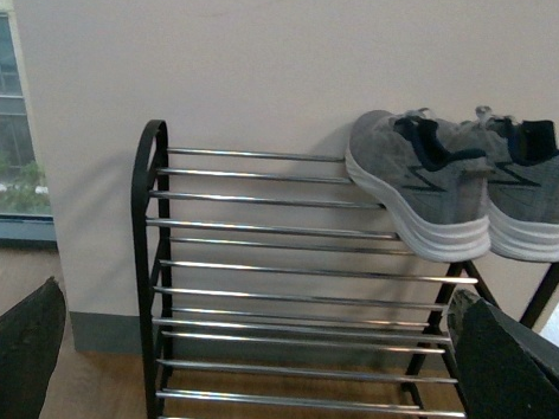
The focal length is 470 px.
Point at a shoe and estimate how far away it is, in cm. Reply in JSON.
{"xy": [430, 187], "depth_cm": 45.2}
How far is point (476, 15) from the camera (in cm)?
55.1
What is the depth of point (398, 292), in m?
0.776
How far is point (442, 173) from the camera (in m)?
0.441
